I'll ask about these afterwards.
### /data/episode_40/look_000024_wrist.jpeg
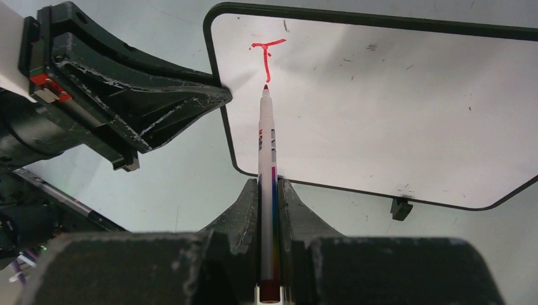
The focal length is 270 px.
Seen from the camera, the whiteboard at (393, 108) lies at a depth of 0.220 m.
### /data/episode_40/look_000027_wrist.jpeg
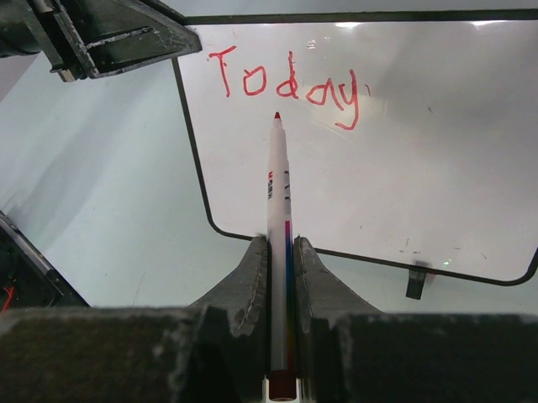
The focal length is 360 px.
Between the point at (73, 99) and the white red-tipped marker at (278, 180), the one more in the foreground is the white red-tipped marker at (278, 180).
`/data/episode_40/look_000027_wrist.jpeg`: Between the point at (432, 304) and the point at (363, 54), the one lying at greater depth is the point at (432, 304).
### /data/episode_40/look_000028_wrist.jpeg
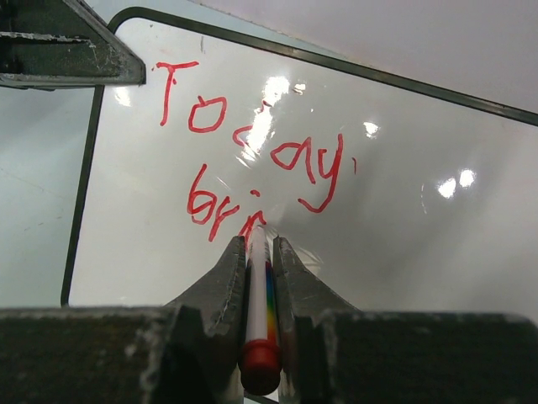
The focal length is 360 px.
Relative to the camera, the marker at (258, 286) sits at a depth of 0.102 m.
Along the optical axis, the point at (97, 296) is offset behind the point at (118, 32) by 0.031 m.
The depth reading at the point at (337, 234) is 0.201 m.
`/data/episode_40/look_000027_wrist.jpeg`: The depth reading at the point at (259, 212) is 0.345 m.
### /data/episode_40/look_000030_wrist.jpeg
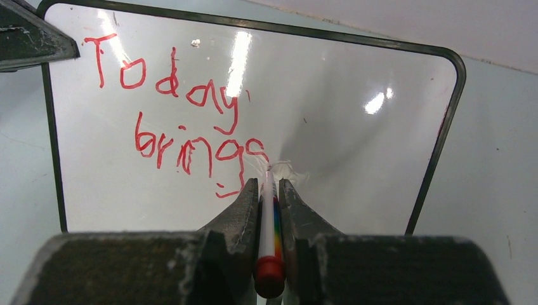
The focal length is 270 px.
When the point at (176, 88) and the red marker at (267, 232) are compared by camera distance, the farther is the point at (176, 88).
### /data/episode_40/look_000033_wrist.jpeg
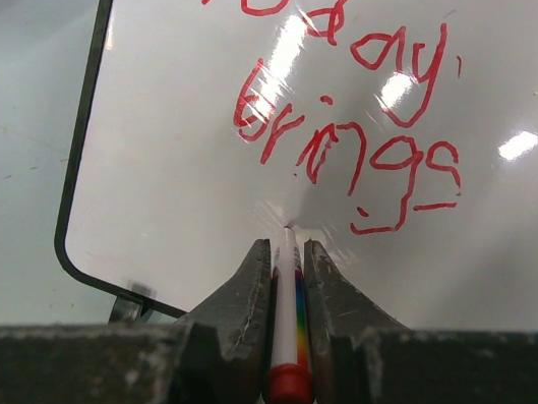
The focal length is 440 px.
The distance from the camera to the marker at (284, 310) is 0.097 m.
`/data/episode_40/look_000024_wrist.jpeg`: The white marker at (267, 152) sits 0.148 m from the camera.
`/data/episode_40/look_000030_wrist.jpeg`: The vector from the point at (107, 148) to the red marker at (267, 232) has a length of 0.183 m.
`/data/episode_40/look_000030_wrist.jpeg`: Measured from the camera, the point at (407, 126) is 0.190 m away.
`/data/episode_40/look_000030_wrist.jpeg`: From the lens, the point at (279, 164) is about 0.210 m away.
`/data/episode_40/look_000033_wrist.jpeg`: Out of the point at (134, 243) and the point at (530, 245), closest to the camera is the point at (530, 245).
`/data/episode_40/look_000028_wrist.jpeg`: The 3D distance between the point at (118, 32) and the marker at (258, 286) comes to 0.176 m.
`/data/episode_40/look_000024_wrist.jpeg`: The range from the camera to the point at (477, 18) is 0.317 m.
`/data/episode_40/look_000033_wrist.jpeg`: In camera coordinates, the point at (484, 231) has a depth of 0.193 m.
